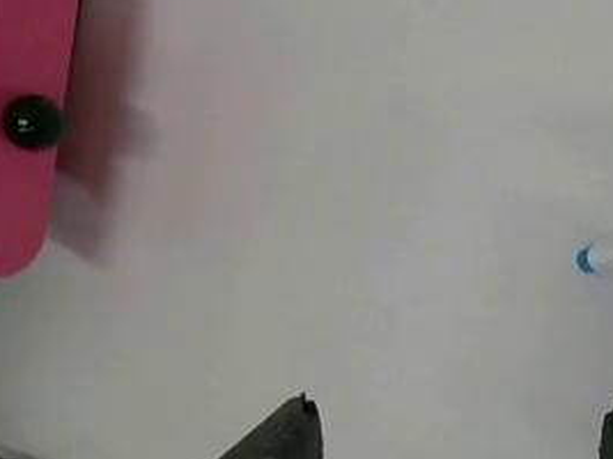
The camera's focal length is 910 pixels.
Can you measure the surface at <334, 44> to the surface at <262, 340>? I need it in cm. 15.9 centimetres
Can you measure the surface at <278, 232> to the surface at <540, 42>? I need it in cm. 17.9 centimetres
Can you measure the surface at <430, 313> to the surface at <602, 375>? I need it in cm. 9.1 centimetres
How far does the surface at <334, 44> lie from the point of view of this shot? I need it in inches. 18.0 inches
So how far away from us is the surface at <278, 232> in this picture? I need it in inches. 19.0 inches
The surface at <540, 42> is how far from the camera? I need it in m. 0.365 metres
